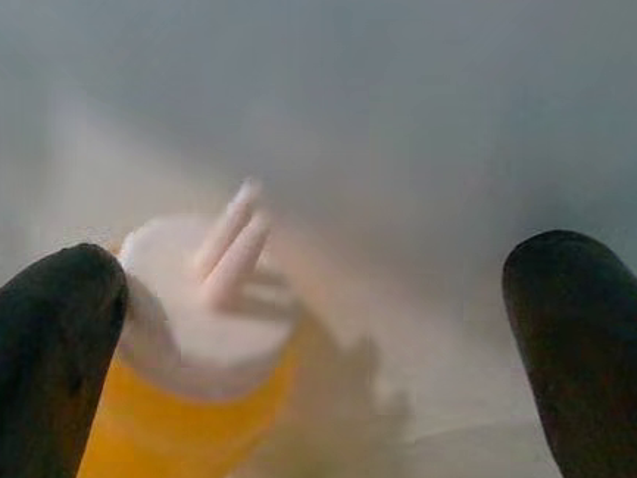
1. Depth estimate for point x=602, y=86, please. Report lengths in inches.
Point x=602, y=86 sits about 3.4 inches away.
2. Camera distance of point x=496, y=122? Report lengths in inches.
About 3.6 inches from the camera.
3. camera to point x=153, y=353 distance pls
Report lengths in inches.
The camera is 3.5 inches from point x=153, y=353.
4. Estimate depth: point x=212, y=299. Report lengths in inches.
3.7 inches, roughly.
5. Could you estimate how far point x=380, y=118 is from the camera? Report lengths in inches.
3.7 inches from the camera.
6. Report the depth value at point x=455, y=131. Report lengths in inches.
It's 3.7 inches away.
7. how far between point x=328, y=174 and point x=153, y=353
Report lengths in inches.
About 1.6 inches, straight-line.
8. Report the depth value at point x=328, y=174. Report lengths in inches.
I'd say 4.0 inches.
